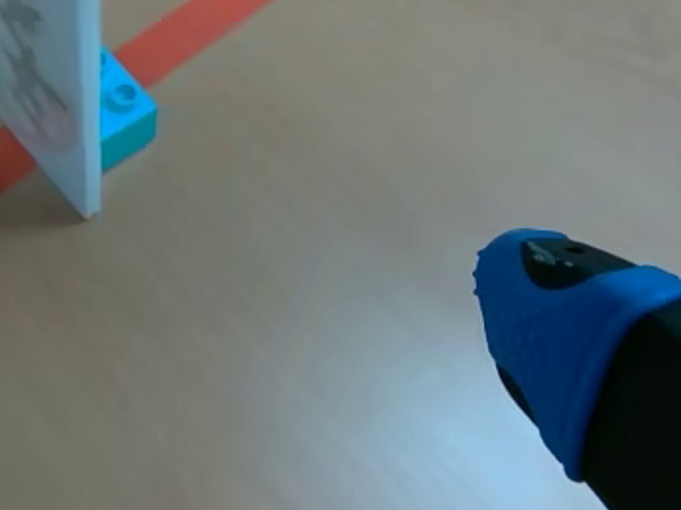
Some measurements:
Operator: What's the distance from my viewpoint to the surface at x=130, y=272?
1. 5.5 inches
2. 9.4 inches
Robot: 2.
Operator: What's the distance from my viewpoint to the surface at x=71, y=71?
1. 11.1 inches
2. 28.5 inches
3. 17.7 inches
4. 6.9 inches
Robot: 4.
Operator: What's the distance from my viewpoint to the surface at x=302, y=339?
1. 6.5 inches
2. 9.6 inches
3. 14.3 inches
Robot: 2.
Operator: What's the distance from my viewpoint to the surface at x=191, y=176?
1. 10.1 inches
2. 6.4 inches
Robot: 1.
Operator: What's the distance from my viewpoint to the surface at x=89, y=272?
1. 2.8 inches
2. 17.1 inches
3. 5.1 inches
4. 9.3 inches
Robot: 4.
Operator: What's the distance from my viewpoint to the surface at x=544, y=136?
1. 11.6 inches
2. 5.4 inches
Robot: 1.
